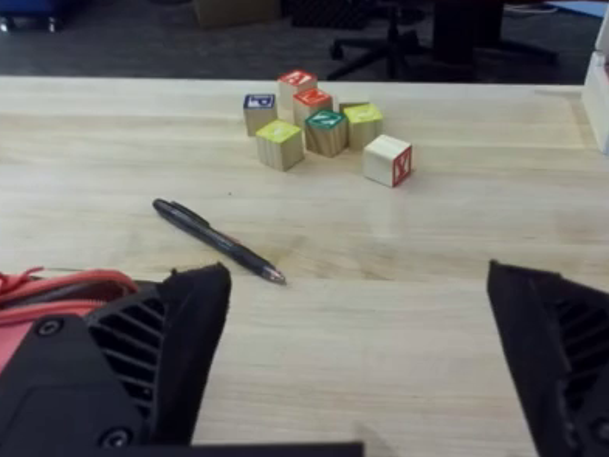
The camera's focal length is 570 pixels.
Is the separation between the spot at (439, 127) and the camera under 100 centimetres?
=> yep
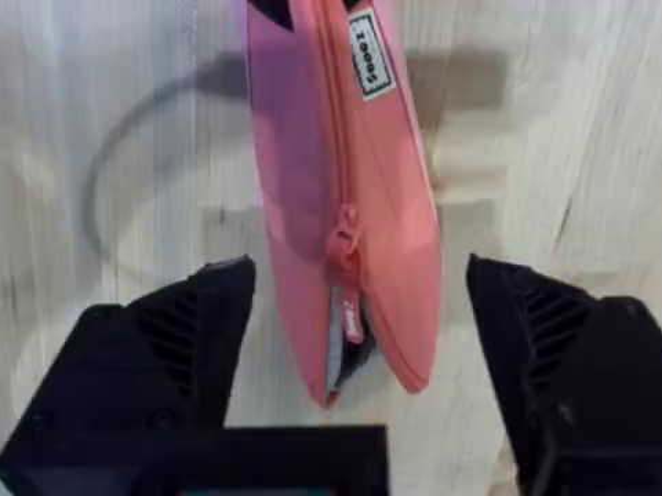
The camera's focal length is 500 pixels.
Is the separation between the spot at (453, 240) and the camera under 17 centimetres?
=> nope
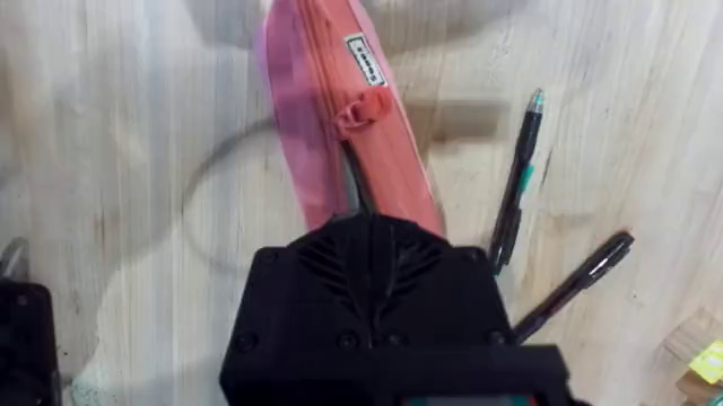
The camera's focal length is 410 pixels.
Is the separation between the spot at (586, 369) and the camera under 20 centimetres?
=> nope
